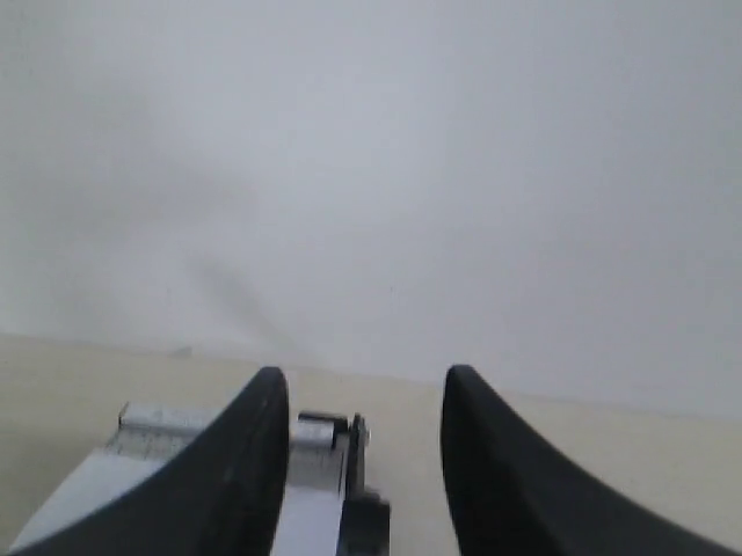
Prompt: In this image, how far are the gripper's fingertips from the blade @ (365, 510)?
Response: 5.1 in

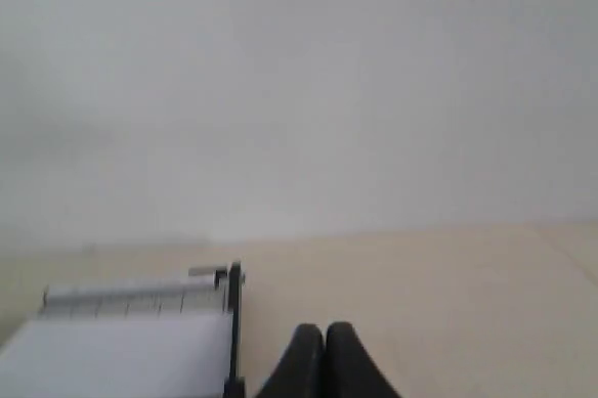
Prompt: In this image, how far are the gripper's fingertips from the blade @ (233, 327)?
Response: 13.7 in

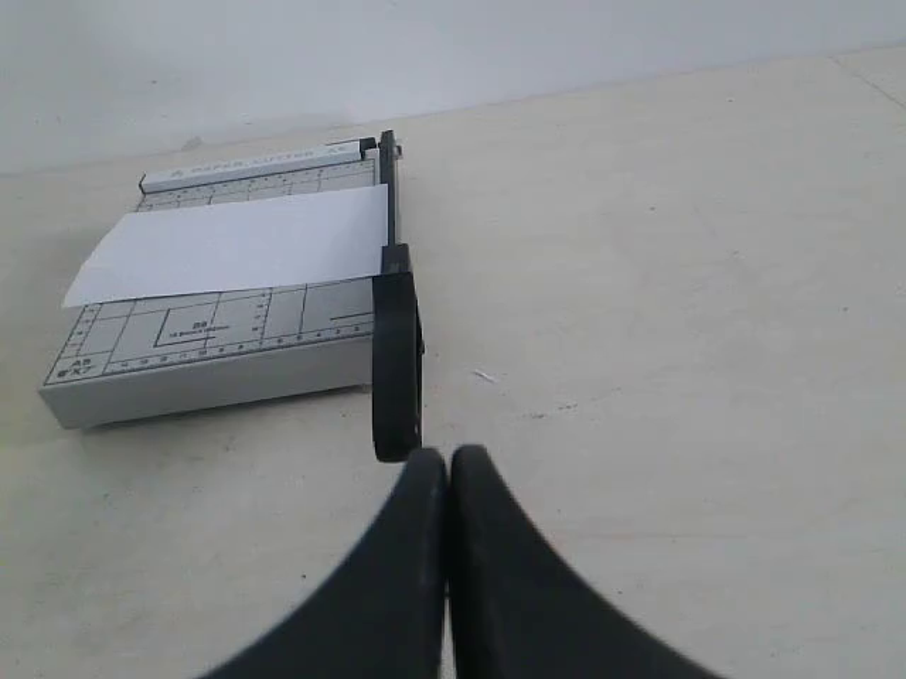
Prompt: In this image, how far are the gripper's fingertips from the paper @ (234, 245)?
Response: 14.2 in

